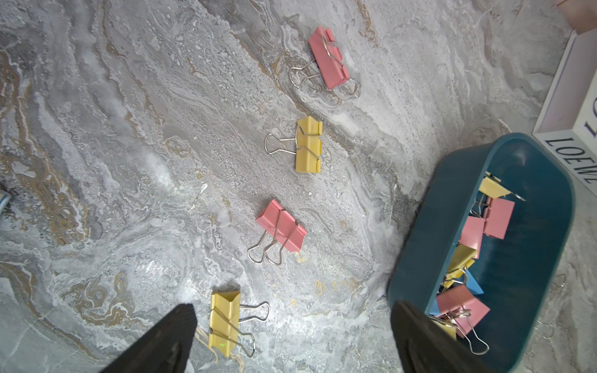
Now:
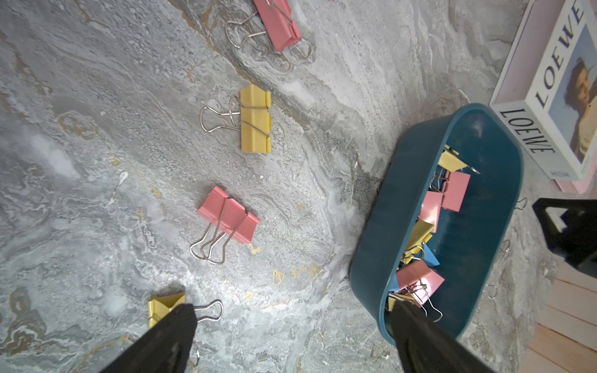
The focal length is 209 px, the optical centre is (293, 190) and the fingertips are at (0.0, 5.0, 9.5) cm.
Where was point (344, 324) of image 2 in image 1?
[381, 345]
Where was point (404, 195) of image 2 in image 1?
[444, 218]
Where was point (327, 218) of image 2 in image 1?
[366, 236]
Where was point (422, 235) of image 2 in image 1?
[463, 259]
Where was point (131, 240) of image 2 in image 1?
[203, 240]
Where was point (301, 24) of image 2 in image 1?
[349, 67]
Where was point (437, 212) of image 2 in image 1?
[479, 238]
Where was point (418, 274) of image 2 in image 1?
[460, 301]
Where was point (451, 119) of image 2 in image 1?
[492, 147]
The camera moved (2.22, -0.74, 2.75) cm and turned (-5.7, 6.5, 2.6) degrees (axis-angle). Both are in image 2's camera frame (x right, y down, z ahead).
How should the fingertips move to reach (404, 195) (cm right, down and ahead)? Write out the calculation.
In image 1: (444, 218)
Lens distortion: small
Without the rotation = (444, 218) rotated by (5.7, -6.5, -2.6) degrees = (410, 190)
Shift in x = 410 - 404 = 6 px, too small to triangulate
Depth ~ 21.0 cm
Right of the camera = (x - centre x) * depth / focal length = (404 - 293) * 21.0 / 209 = 11.2 cm
Down from the camera = (y - centre y) * depth / focal length = (195 - 190) * 21.0 / 209 = 0.5 cm
From the fingertips = (right, down, depth) - fingertips = (11.2, 0.5, 21.0) - (0.0, 5.0, 9.5) = (11.2, -4.5, 11.5) cm
Is that point where the fingertips would close? no
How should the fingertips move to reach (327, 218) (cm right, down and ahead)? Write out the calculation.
In image 1: (366, 236)
Lens distortion: small
Without the rotation = (366, 236) rotated by (5.7, -6.5, -2.6) degrees = (341, 211)
Shift in x = 341 - 327 = 14 px
Pixels from centre = 341 - 293 = 48 px
Depth = (focal length * move right - pixels from centre * move ahead) / shift = (209 * 2.22 - 48 * 2.75) / 14 = (463.98 - 132) / 14 = 331.98 / 14 = 23.7 cm
Right of the camera ~ 3.9 cm
Down from the camera ~ 3.0 cm
From the fingertips = (right, down, depth) - fingertips = (3.9, 3.0, 23.7) - (0.0, 5.0, 9.5) = (3.9, -2.0, 14.2) cm
Is that point where the fingertips would close? no
